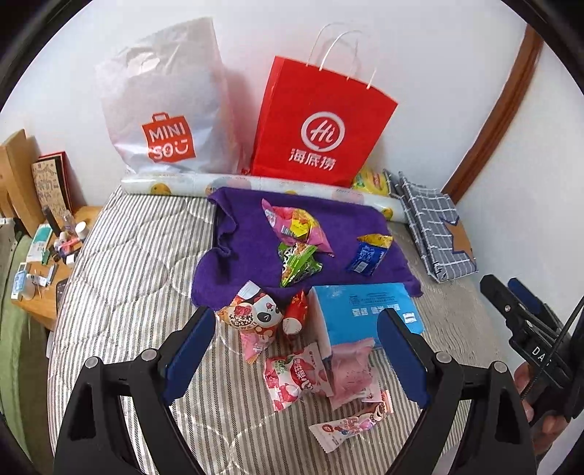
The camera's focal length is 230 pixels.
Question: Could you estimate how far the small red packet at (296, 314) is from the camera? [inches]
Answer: 9.6

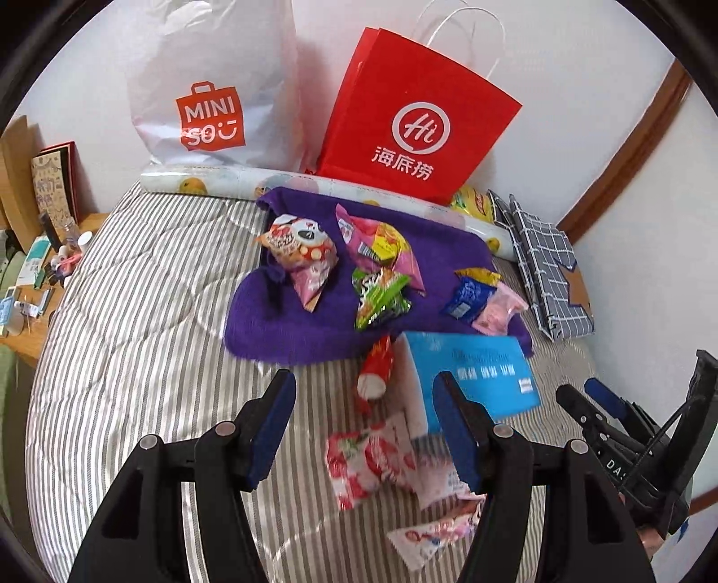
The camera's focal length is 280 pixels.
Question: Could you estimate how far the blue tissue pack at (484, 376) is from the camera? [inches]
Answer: 8.8

